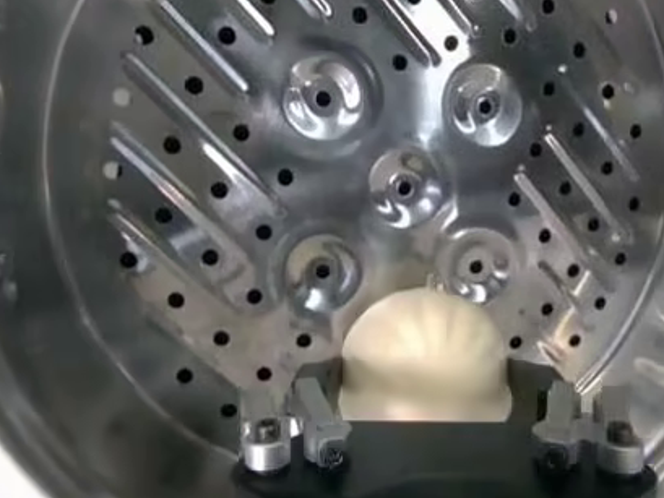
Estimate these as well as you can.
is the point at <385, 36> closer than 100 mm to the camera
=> nope
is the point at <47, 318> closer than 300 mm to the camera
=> yep
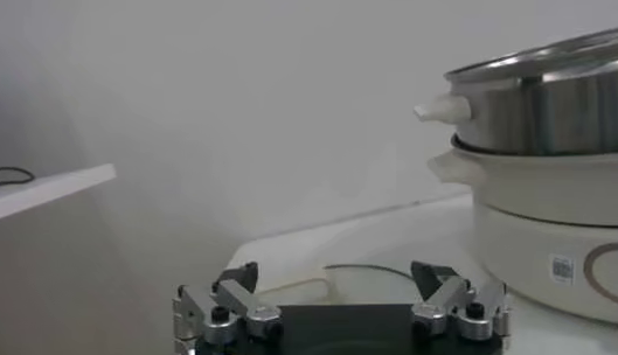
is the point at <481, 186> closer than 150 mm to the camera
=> nope
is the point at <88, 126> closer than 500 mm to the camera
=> nope
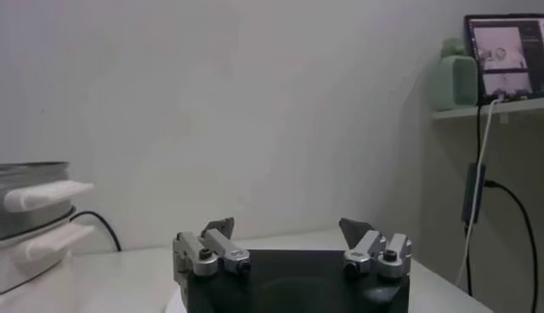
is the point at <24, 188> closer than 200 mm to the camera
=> nope
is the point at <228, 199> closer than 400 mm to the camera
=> nope
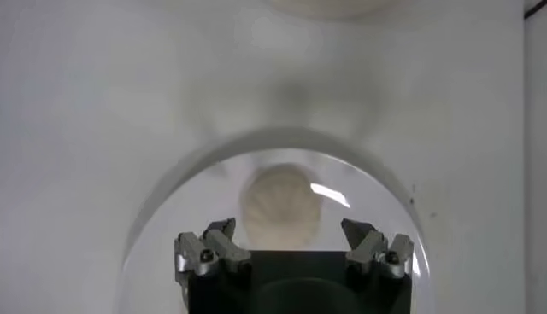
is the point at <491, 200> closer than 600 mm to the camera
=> yep
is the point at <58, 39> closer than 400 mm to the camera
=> yep
